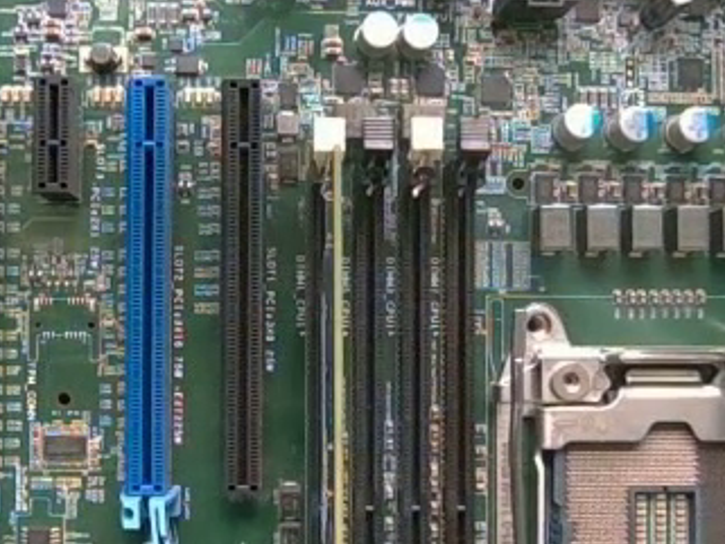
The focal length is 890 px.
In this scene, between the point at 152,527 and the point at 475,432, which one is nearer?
the point at 152,527

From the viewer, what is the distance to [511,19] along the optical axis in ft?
0.69

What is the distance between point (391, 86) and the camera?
207mm

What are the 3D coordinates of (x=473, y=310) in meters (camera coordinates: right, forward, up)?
(0.025, 0.205, -0.009)

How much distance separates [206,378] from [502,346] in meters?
0.07

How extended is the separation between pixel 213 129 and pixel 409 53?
0.05 metres

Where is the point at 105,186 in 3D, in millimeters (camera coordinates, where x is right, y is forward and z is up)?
(-58, 197, 19)

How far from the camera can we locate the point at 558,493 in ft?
0.66

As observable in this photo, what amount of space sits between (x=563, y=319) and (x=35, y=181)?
0.12m

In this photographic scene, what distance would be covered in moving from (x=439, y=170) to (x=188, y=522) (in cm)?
9.6

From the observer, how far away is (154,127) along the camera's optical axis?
0.19 metres

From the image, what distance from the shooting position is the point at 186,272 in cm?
19.8

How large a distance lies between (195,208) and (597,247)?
90mm

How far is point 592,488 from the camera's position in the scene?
0.664 ft

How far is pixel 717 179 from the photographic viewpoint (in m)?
0.21

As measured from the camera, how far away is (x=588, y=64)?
21.3 cm

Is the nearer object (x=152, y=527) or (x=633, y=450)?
(x=152, y=527)

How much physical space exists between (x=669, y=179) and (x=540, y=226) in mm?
34

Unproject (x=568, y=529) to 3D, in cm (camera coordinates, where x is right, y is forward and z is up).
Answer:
(4.6, 20.1, -5.8)

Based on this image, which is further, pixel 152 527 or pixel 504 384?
pixel 504 384

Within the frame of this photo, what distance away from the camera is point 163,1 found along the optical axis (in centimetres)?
20.2
